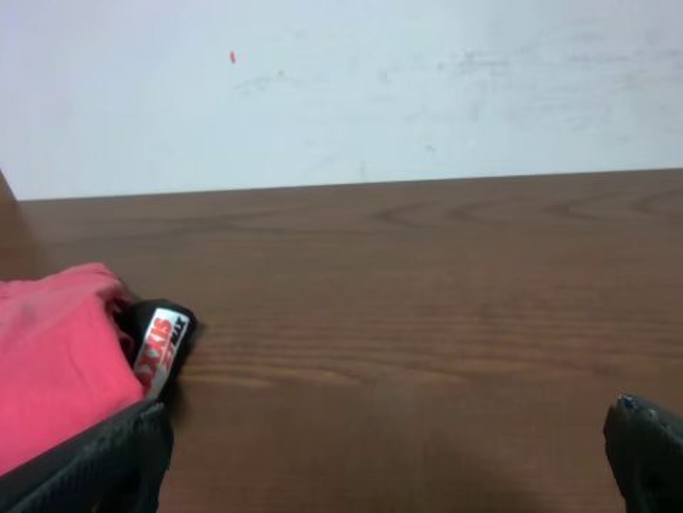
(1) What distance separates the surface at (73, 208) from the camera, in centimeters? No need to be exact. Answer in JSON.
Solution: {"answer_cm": 66}
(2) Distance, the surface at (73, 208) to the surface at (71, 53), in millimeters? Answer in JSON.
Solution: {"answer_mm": 197}
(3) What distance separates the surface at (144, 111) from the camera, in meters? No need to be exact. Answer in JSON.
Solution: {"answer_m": 0.61}
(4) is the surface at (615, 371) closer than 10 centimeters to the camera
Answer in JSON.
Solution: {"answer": false}
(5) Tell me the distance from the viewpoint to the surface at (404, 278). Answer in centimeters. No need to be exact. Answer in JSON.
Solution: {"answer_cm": 42}
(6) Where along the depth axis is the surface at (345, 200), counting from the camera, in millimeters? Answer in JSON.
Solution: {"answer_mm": 583}
